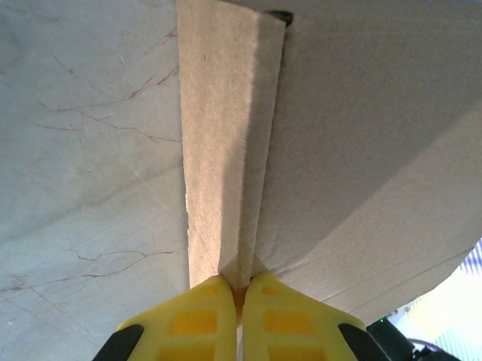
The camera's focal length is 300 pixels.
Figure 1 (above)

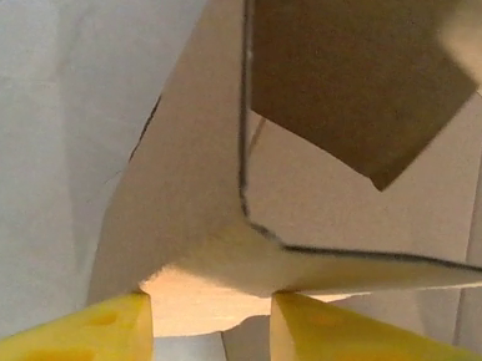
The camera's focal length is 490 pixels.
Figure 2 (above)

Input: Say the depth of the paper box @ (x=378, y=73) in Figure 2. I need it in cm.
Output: 8 cm
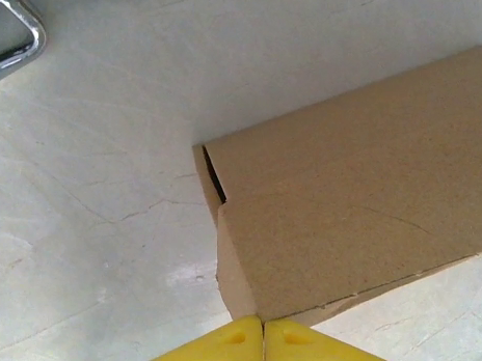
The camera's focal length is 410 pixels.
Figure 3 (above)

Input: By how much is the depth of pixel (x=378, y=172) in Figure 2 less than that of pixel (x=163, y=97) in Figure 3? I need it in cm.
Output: 15 cm
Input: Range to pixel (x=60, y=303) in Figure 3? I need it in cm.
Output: 26 cm
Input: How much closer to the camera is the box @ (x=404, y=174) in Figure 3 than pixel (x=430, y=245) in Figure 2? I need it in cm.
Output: 13 cm
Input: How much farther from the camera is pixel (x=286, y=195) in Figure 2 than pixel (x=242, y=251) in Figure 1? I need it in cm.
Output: 14 cm
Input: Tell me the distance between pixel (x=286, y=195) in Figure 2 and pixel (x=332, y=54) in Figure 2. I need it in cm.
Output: 15 cm
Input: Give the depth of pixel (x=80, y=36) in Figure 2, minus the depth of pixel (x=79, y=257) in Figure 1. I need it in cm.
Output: 9 cm
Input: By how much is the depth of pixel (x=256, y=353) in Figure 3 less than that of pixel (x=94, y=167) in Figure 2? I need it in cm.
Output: 11 cm
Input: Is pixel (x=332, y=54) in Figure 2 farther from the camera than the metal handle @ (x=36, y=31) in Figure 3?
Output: No
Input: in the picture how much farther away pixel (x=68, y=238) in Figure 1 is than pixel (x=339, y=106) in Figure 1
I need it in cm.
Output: 2 cm
